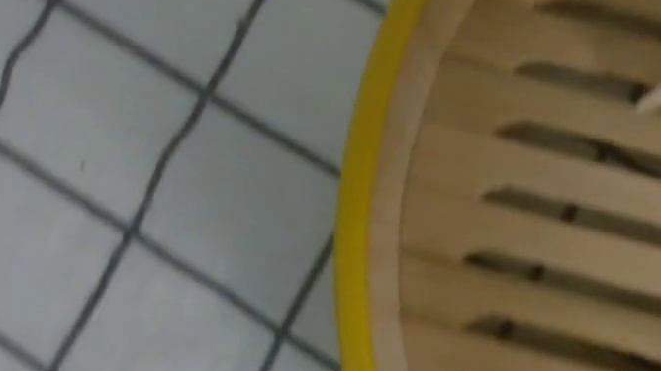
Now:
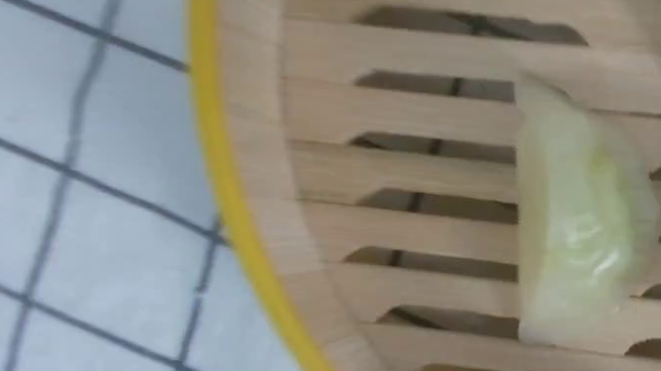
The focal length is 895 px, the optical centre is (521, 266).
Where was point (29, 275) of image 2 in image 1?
[60, 346]
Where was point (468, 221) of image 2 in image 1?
[579, 361]
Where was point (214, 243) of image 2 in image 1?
[279, 340]
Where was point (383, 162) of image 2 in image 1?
[495, 285]
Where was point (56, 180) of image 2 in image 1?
[116, 241]
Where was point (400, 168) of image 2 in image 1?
[512, 294]
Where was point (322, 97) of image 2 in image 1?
[440, 206]
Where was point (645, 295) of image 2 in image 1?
out of view
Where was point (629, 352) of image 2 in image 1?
out of view
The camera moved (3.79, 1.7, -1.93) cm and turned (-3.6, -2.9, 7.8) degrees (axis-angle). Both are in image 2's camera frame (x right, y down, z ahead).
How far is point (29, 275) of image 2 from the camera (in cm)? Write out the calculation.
Match in image 1: (60, 346)
Lens distortion: small
Corrected for the turn = (60, 346) rotated by (3.6, 2.9, -7.8) degrees = (129, 345)
Parallax in x = 129 - 29 = 100 px
Pixels from centre = 129 - 521 = -392 px
Depth = (focal length * move right - pixels from centre * move ahead) / parallax = (895 * 3.79 - (-392) * (-1.93)) / 100 = (3392.05 - 756.56) / 100 = 2635.49 / 100 = 26.4 cm
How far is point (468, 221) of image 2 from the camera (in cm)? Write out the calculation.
Match in image 1: (579, 361)
Lens distortion: small
Corrected for the turn = (579, 361) rotated by (3.6, 2.9, -7.8) degrees = (633, 293)
Parallax in x = 633 - 468 = 165 px
Pixels from centre = 633 - 521 = 112 px
Depth = (focal length * move right - pixels from centre * move ahead) / parallax = (895 * 3.79 - 112 * (-1.93)) / 165 = (3392.05 - (-216.16)) / 165 = 3608.21 / 165 = 21.9 cm
